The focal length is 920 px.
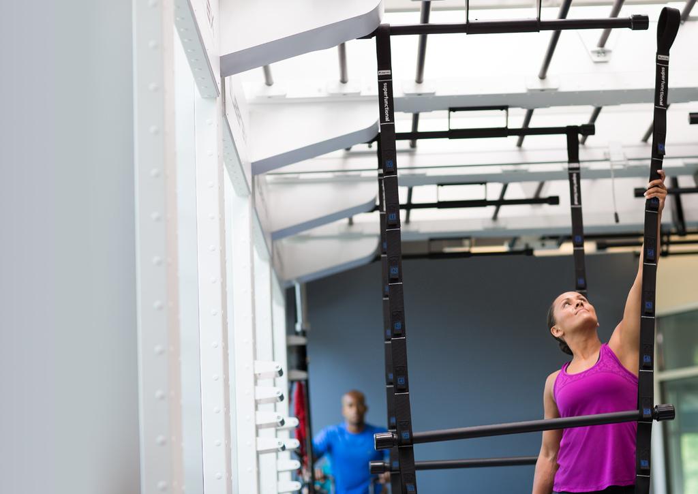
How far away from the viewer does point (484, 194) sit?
6.18 meters

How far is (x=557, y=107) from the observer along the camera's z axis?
661 cm

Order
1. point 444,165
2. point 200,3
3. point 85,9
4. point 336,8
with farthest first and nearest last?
point 444,165 > point 336,8 > point 200,3 > point 85,9

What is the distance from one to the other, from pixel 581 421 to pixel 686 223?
5.26m

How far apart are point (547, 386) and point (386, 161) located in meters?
1.11

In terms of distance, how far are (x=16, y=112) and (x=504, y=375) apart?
10.0 metres

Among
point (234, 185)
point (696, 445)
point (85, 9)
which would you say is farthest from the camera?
point (696, 445)

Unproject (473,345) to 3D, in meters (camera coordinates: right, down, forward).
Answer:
(1.50, 1.18, 11.07)

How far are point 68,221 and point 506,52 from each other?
13.5 ft

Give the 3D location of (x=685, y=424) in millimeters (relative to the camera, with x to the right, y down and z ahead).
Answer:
(3966, 2089, 10820)

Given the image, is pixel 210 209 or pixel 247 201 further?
pixel 247 201

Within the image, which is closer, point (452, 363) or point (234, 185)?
point (234, 185)

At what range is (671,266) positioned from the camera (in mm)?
11164

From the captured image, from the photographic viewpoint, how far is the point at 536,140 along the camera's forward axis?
21.7 feet

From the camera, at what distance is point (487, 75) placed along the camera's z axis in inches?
213

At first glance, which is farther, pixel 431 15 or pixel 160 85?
pixel 431 15

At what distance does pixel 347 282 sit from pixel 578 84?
624cm

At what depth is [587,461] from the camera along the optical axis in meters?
3.33

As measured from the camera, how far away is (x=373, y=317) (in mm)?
11008

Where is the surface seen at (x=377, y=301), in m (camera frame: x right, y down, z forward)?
(0.35, 0.66, 11.05)

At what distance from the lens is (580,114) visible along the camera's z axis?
655cm

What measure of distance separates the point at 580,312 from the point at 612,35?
2.44m

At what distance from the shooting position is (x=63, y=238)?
1640 millimetres
